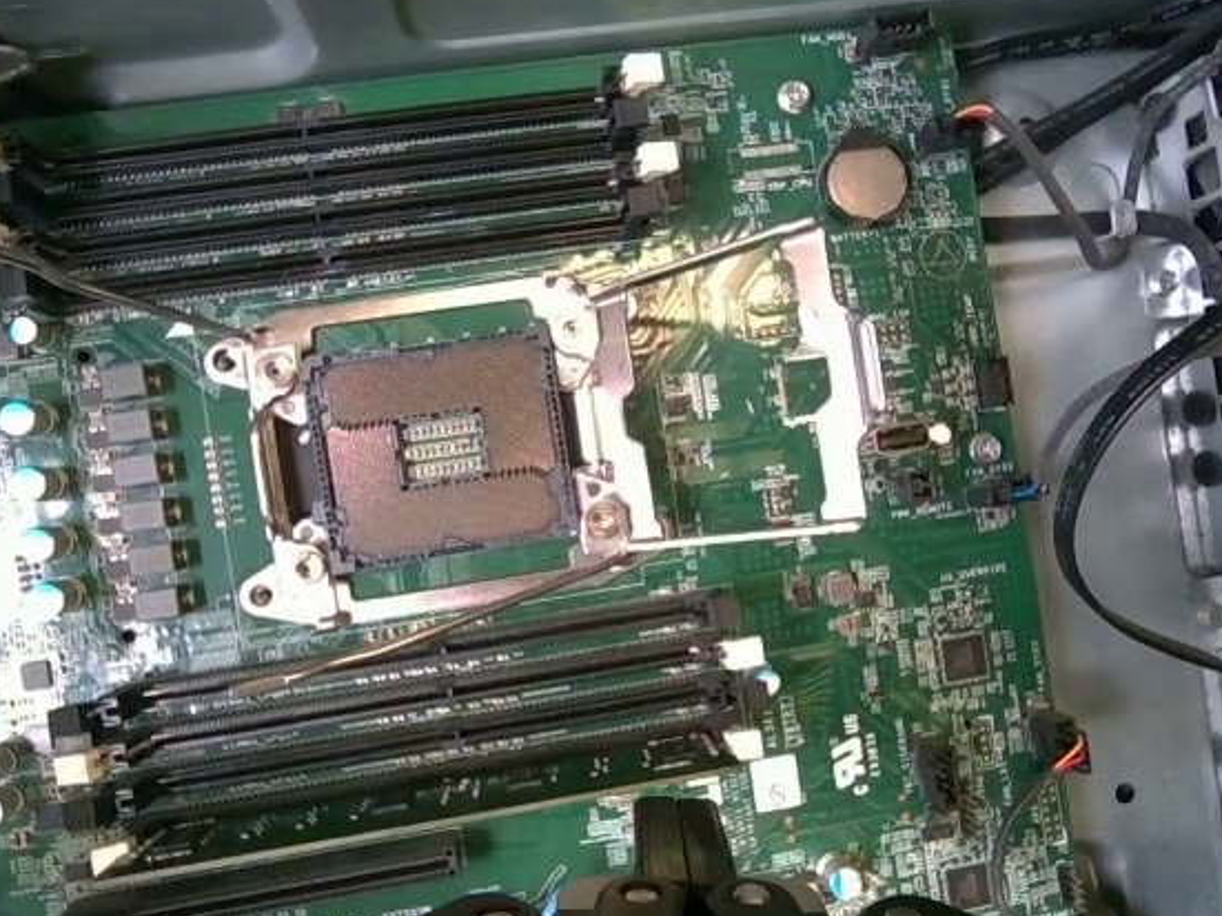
How much distance lies between the green motherboard seen at (894, 604) and the square metal processor socket seen at (442, 451), point to point in cm? Format: JSON Answer: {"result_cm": 12.0}
I need the width of the square metal processor socket. Answer in cm. Format: JSON Answer: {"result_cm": 5.8}
camera to the square metal processor socket distance pls
Answer in cm. Format: JSON Answer: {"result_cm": 21.2}
How far away does the green motherboard sit from the point where this was shot in cm? Format: JSON Answer: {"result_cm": 22.3}
